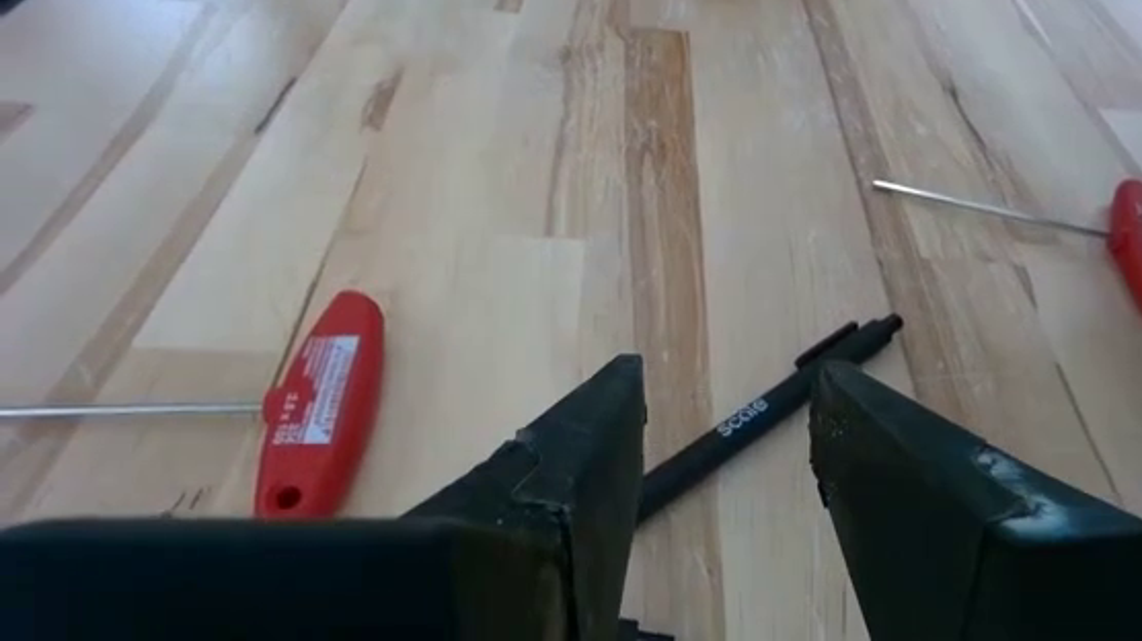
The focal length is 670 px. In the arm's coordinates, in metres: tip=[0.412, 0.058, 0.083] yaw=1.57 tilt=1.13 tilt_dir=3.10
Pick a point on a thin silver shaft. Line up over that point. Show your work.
Thin silver shaft: pixel (1007, 212)
Spot straight below the gripper: (671, 580)
Gap right in the picture ≈ 0.147 m
Gap up in the picture ≈ 0.157 m
Picture right, in the arm's axes = (cos(yaw), sin(yaw)) = (cos(1.57), sin(1.57)) = (0.001, 1.000)
Picture up, in the arm's axes = (-sin(yaw), cos(yaw)) = (-1.000, 0.001)
Move = gap right × picture right + gap up × picture up = 0.147 × (0.001, 1.000) + 0.157 × (-1.000, 0.001) = (-0.157, 0.147) m
Goal = tip + move = (0.412, 0.058) + (-0.157, 0.147) = (0.255, 0.205) m
Distance to move = √((-0.157)² + 0.147²) = 0.215 m
Lined up before moving (within 0.02 m)? 0.215 ≥ 0.02, so no
